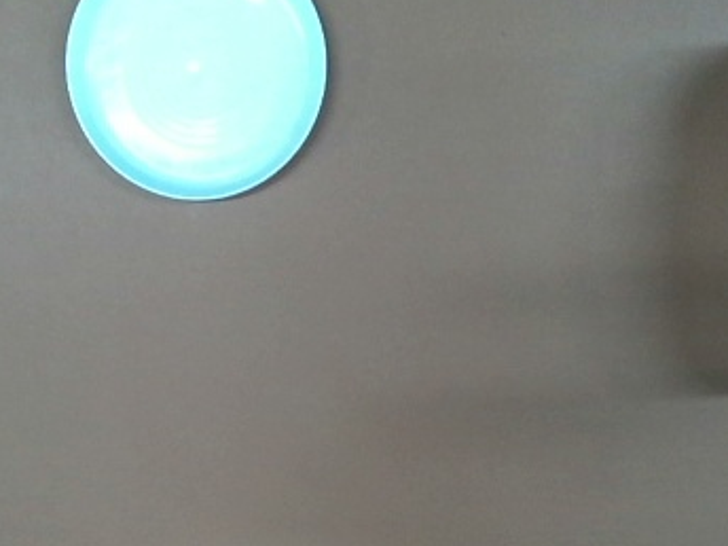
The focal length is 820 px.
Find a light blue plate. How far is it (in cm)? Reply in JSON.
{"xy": [195, 41], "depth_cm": 58.6}
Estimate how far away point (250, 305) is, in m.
0.627
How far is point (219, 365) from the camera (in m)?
0.636
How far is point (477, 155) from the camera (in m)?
0.601
